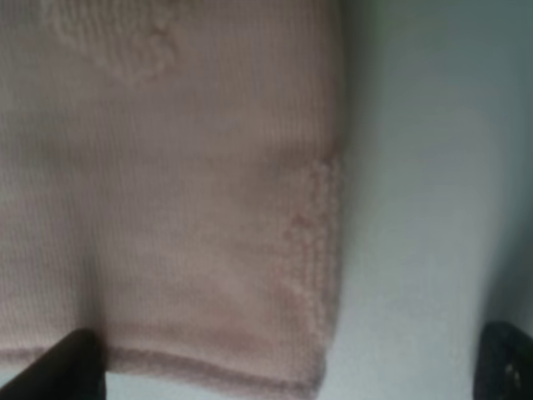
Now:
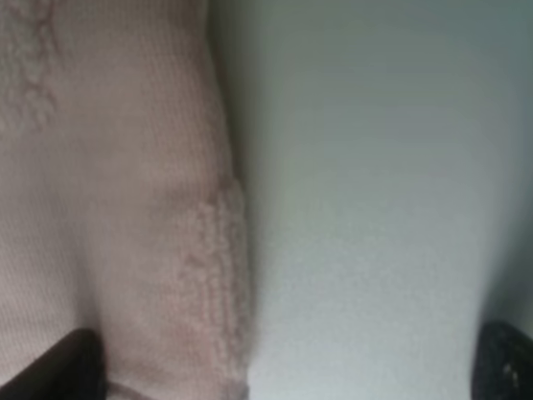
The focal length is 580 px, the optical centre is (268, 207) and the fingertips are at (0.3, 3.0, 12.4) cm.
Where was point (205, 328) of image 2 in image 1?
[305, 292]
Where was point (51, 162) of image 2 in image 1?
[160, 113]
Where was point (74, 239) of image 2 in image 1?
[170, 197]
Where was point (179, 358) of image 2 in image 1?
[276, 323]
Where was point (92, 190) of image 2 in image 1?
[199, 145]
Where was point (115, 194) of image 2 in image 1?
[224, 150]
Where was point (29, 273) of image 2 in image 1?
[116, 231]
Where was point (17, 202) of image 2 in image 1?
[117, 154]
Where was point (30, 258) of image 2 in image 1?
[120, 214]
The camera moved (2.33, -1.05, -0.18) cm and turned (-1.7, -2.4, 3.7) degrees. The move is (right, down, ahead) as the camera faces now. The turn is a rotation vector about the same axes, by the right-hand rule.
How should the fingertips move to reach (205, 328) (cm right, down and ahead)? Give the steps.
Same point in image 1: (305, 292)
Lens distortion: small
Corrected for the turn = (305, 292) rotated by (1.7, 2.4, -3.7) degrees = (334, 271)
Shift in x = 334 - 205 = 129 px
Pixels from centre = 334 - 268 = 66 px
Depth = (focal length * move right - pixels from centre * move ahead) / shift = (580 * 2.33 - 66 * (-0.18)) / 129 = (1351.4 - (-11.88)) / 129 = 1363.28 / 129 = 10.6 cm
Right of the camera = (x - centre x) * depth / focal length = (205 - 268) * 10.6 / 580 = -1.2 cm
Down from the camera = (y - centre y) * depth / focal length = (328 - 207) * 10.6 / 580 = 2.2 cm
From the fingertips = (right, down, depth) - fingertips = (-1.2, 2.2, 10.6) - (0.3, 3.0, 12.4) = (-1.5, -0.8, -1.8) cm
Would the fingertips close on that exact spot? maybe
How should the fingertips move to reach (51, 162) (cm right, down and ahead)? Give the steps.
Same point in image 1: (160, 113)
Lens distortion: small
Corrected for the turn = (160, 113) rotated by (1.7, 2.4, -3.7) degrees = (178, 102)
Shift in x = 178 - 51 = 127 px
Pixels from centre = 178 - 268 = -90 px
Depth = (focal length * move right - pixels from centre * move ahead) / shift = (580 * 2.33 - (-90) * (-0.18)) / 127 = (1351.4 - 16.2) / 127 = 1335.2 / 127 = 10.5 cm
Right of the camera = (x - centre x) * depth / focal length = (51 - 268) * 10.5 / 580 = -3.9 cm
Down from the camera = (y - centre y) * depth / focal length = (162 - 207) * 10.5 / 580 = -0.8 cm
From the fingertips = (right, down, depth) - fingertips = (-3.9, -0.8, 10.5) - (0.3, 3.0, 12.4) = (-4.2, -3.8, -1.9) cm
Would the fingertips close on that exact spot? no
